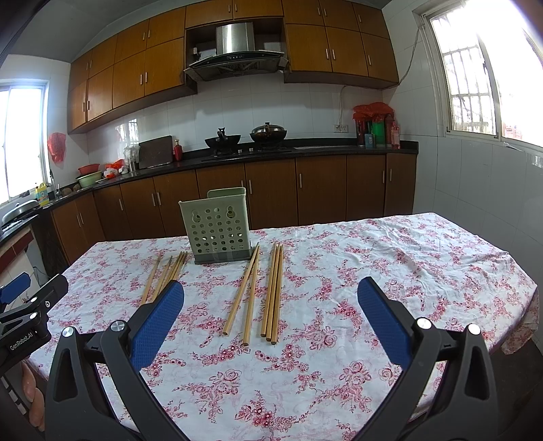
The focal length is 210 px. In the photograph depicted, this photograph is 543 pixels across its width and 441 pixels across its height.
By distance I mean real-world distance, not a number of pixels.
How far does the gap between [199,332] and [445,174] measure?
5.861ft

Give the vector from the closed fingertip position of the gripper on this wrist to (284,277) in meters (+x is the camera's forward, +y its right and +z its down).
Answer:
(0.231, 0.023, 0.064)

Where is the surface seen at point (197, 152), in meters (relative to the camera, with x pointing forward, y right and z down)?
(1.889, -0.722, -0.665)

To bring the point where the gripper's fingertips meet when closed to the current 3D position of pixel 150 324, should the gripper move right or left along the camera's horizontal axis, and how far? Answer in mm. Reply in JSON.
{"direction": "left", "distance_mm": 52}

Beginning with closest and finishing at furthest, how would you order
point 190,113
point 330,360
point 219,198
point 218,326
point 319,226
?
point 330,360 → point 218,326 → point 219,198 → point 319,226 → point 190,113

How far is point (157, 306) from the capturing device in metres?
0.080

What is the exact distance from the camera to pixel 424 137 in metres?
1.333

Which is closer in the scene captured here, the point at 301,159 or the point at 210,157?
the point at 301,159

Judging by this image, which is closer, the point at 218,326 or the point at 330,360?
the point at 330,360

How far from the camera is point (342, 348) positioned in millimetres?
210

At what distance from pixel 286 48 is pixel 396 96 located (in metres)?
1.158

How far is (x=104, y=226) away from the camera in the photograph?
1.533 metres

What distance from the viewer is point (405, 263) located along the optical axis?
34.4 centimetres

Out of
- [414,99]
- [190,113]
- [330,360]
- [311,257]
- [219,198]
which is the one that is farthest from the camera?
[190,113]

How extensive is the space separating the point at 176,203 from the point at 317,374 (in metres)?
1.575

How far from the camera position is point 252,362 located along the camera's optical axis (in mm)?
203

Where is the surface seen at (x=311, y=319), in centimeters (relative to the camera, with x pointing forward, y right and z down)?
(26.3, 5.5, 13.6)

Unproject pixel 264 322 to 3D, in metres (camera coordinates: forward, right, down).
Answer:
(0.262, -0.009, 0.138)

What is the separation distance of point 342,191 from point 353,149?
0.349 meters

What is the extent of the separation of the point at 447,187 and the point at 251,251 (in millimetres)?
1600

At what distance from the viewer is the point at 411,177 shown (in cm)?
154.4

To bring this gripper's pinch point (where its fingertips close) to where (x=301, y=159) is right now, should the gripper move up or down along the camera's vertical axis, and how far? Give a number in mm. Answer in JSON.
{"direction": "up", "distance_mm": 475}

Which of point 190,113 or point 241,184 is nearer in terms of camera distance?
point 241,184

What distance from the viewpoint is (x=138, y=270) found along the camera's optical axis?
1.289ft

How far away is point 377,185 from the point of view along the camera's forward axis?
1.556 metres

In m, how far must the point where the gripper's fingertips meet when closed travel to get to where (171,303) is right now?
0.064

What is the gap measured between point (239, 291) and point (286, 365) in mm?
152
